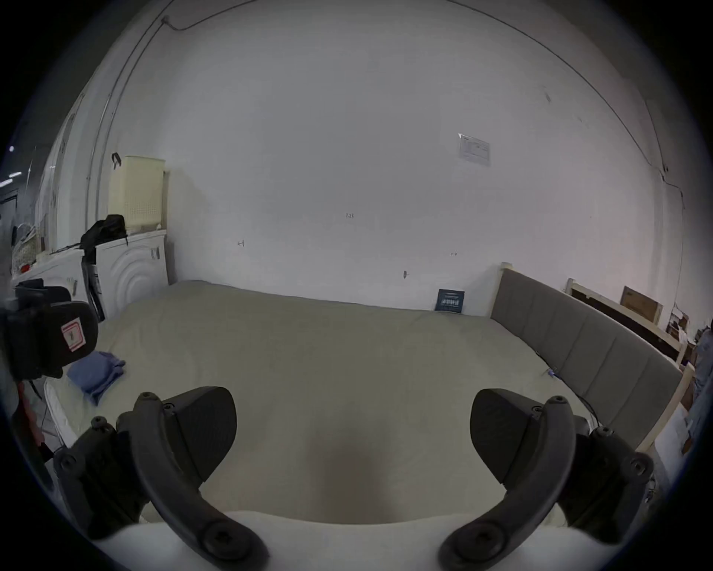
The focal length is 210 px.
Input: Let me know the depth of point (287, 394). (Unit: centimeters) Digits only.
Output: 46.9
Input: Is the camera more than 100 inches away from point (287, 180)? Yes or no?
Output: No
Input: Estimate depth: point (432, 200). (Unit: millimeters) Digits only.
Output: 1019
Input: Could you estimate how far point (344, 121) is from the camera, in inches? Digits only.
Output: 35.4
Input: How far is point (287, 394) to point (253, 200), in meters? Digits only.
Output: 1.022
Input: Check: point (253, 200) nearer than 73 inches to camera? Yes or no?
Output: Yes
